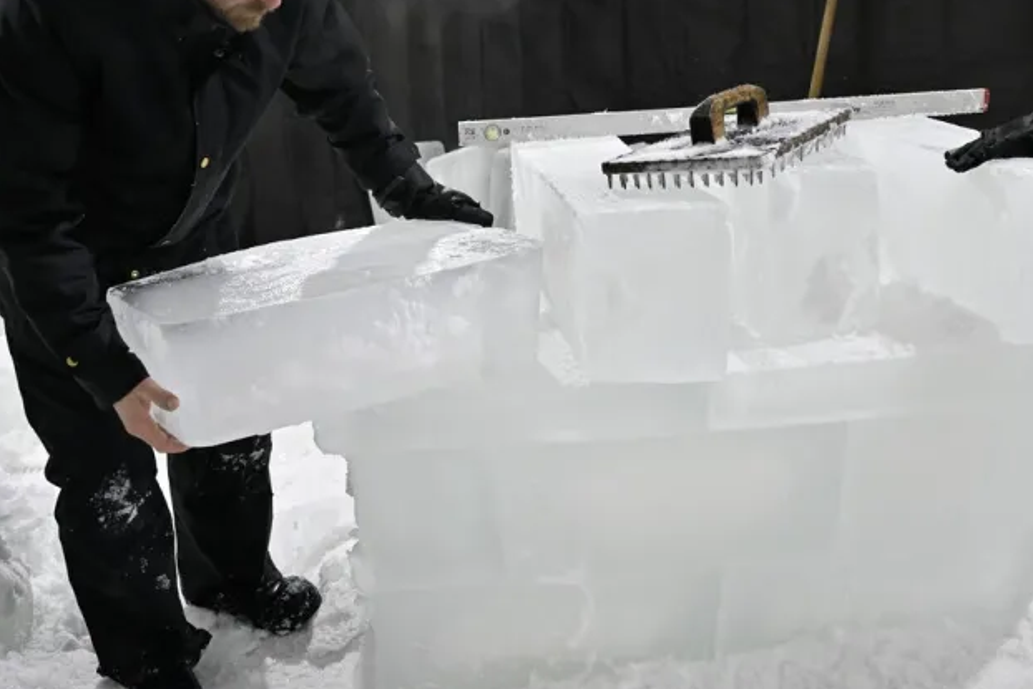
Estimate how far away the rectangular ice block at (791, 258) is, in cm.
191.3
